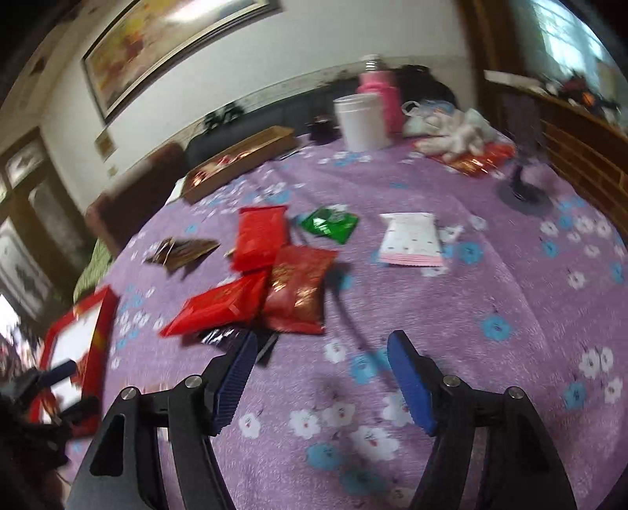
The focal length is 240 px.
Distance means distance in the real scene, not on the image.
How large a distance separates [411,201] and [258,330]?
0.209 metres

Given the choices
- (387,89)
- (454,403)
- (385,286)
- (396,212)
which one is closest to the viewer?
(454,403)

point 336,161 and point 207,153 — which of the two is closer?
point 336,161

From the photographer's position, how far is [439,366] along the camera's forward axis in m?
0.129

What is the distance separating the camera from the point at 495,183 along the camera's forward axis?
237 mm

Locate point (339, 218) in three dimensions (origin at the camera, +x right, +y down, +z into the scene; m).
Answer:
(0.020, -0.053, 0.249)

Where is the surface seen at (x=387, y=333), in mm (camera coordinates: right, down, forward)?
(46, 44, 158)

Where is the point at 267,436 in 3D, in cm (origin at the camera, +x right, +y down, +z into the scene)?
(-3.4, 10.8, 12.6)

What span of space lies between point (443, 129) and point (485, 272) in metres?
0.319

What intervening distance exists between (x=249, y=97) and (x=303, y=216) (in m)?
1.627

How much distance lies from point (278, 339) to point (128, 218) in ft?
4.983

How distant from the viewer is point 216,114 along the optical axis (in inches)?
54.13

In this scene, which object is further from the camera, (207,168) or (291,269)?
(207,168)

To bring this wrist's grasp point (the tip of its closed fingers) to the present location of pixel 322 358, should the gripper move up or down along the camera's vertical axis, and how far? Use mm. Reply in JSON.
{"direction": "down", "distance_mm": 25}

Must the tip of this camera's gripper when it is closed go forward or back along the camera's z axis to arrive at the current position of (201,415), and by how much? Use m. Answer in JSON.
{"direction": "back", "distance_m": 0.069}

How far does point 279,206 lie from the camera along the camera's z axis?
0.930 ft

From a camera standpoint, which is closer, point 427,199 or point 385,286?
point 385,286

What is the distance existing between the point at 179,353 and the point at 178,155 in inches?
74.02

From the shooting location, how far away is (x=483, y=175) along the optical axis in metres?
0.255

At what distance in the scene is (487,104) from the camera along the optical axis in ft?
3.305

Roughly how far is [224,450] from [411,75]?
1652 mm

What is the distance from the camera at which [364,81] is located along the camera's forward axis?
1.264 ft

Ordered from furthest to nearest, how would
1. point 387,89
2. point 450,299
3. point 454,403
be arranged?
point 387,89, point 450,299, point 454,403

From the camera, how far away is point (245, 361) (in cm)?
9.4

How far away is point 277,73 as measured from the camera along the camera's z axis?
1181 millimetres

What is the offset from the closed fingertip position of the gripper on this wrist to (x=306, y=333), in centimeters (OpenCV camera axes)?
(-1.2, 1.2, 4.7)

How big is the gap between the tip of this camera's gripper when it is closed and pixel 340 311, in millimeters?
55
